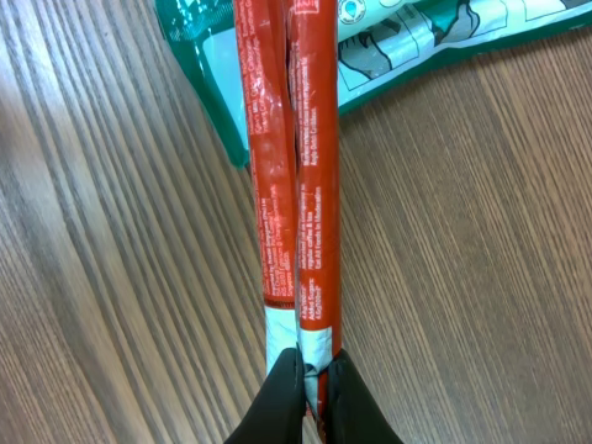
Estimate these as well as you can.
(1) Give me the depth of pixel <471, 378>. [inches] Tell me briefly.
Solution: About 8.4 inches.
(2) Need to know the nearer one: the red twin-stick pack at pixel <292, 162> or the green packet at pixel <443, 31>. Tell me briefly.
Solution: the red twin-stick pack
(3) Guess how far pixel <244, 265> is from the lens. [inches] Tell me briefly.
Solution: I'd say 8.7 inches.
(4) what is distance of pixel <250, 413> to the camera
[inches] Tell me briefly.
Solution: That's 2.5 inches.
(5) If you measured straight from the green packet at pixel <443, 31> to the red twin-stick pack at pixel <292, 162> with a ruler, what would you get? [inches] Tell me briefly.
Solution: Roughly 5.9 inches.
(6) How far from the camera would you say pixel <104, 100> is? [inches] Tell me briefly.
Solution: Looks like 8.8 inches.
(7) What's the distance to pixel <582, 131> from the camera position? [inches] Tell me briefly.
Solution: Roughly 8.1 inches from the viewpoint.
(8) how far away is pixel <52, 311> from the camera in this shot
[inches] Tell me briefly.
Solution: It's about 9.1 inches away.
